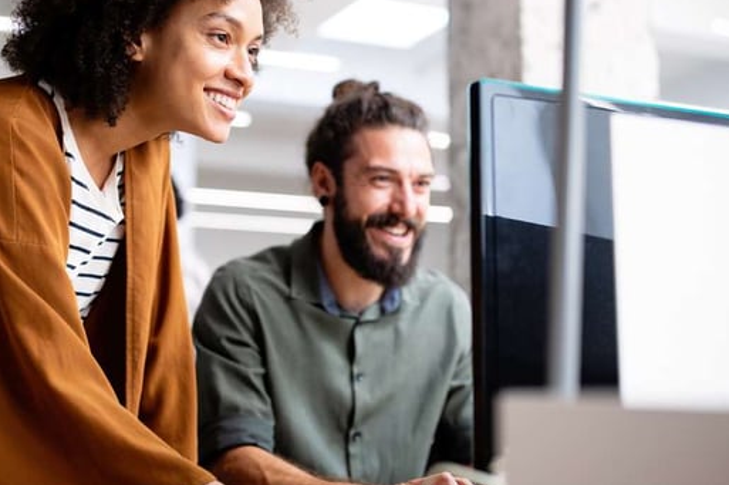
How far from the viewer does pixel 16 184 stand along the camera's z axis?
117 centimetres

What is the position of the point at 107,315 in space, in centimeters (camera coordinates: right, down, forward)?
(-37, 11, 147)

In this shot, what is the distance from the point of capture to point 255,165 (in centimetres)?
1038

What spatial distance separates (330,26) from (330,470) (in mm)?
6055

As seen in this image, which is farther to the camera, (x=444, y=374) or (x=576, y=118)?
(x=444, y=374)

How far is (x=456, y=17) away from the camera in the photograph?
10.7 ft

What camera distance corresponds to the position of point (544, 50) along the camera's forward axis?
3036 mm

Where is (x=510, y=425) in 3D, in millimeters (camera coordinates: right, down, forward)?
(80, 100, 569)

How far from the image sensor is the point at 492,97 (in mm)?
928

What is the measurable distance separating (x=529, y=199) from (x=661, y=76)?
7.27 metres

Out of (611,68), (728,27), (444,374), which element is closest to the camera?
(444,374)

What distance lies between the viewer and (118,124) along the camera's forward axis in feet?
4.70

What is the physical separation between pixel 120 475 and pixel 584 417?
612mm

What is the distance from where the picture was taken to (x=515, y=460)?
0.57 m

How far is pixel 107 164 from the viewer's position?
4.77 feet

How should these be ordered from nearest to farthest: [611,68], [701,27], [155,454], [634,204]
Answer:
[634,204], [155,454], [611,68], [701,27]

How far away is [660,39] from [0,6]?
4529 mm

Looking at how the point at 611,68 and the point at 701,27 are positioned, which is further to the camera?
the point at 701,27

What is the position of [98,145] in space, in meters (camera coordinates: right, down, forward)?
(-0.37, -0.14, 1.43)

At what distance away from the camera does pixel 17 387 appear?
1.11 meters

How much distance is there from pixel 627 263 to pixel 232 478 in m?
0.97

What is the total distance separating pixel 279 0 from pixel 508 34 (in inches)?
56.8

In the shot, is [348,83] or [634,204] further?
[348,83]
